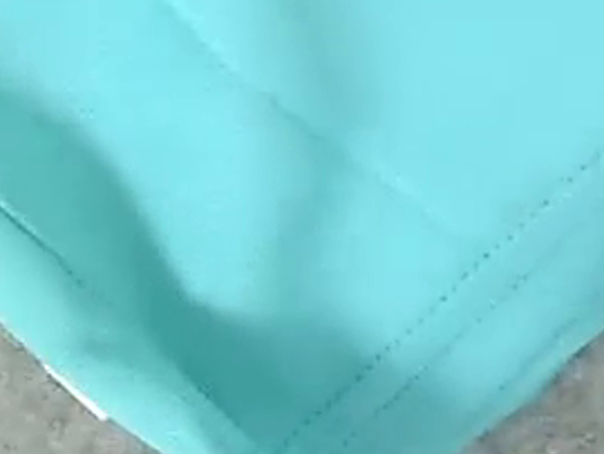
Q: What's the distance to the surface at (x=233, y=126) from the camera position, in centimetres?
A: It's roughly 17.6 cm from the lens.
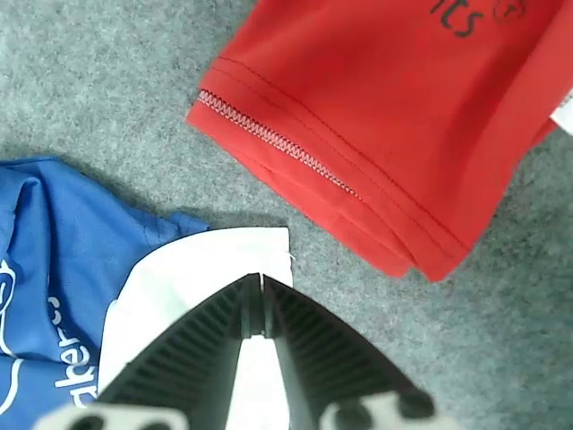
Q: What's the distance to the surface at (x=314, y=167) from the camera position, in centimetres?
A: It's roughly 18.8 cm from the lens.
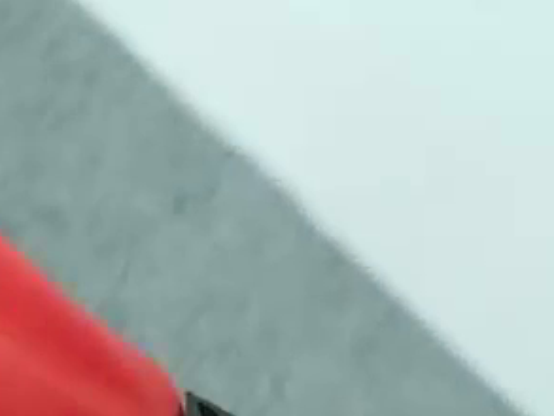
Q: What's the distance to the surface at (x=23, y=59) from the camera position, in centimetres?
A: It's roughly 32.1 cm from the lens.
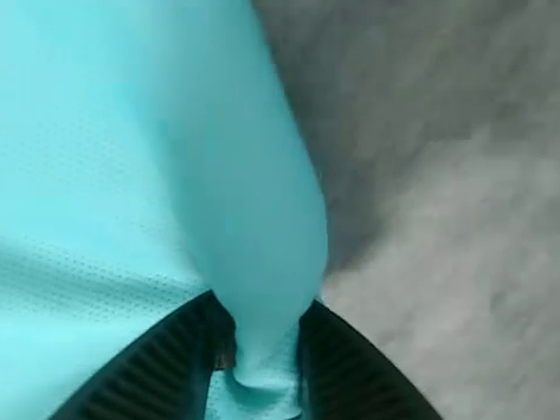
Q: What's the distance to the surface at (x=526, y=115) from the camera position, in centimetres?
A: It's roughly 12.4 cm from the lens.
